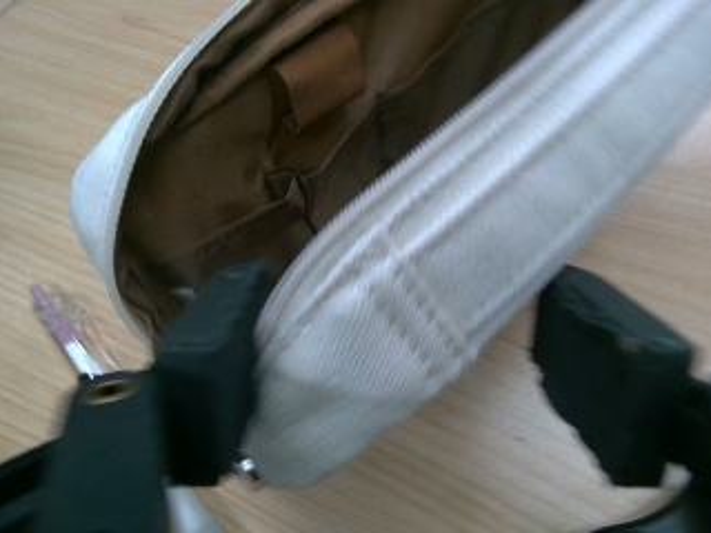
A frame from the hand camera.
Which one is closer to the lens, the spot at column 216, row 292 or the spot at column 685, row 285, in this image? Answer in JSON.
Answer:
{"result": "spot at column 216, row 292"}
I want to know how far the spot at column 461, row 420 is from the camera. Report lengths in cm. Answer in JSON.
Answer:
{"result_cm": 16.4}
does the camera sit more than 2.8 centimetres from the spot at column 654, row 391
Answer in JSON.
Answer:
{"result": true}
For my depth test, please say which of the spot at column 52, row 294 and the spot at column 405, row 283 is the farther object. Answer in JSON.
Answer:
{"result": "spot at column 52, row 294"}
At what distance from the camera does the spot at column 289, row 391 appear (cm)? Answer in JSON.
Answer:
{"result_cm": 7.9}
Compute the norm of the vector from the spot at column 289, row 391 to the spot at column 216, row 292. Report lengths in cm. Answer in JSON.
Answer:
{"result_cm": 2.2}
